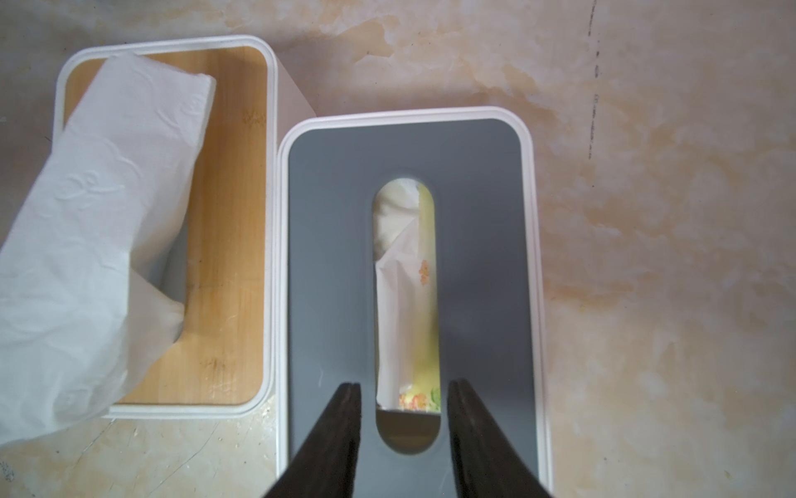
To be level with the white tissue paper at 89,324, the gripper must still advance one centimetre.
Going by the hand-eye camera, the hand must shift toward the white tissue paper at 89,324 up.
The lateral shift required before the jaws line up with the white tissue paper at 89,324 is ten centimetres left.
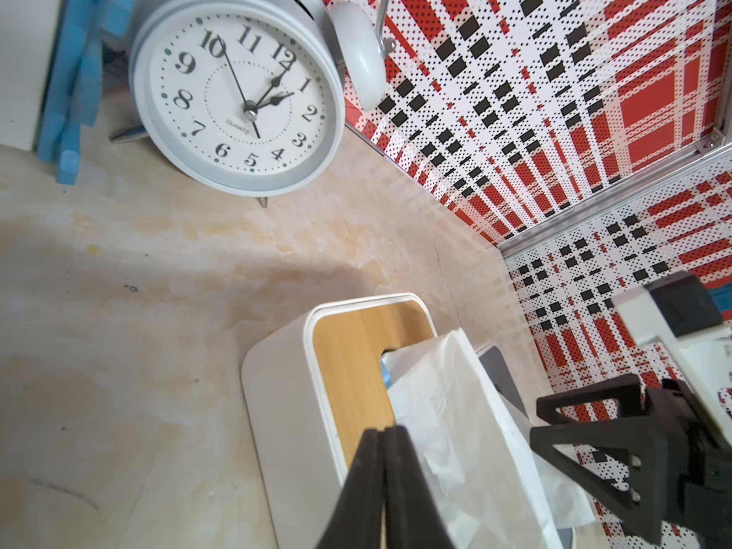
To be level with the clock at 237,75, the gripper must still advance twelve centimetres.
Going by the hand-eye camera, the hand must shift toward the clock up.
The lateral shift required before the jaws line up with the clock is seven centimetres left.
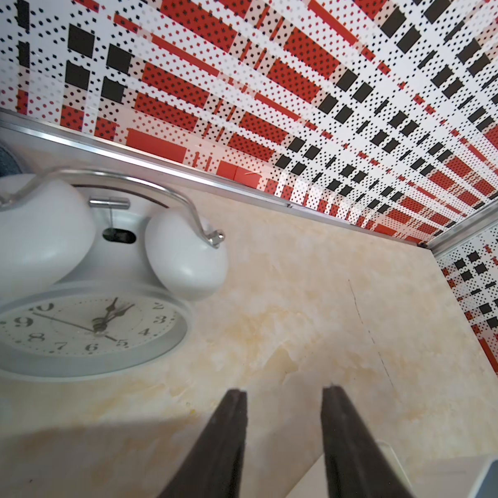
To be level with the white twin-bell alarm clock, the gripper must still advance four centimetres.
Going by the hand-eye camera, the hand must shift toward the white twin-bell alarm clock up.
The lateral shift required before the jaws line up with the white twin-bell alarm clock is nine centimetres left.
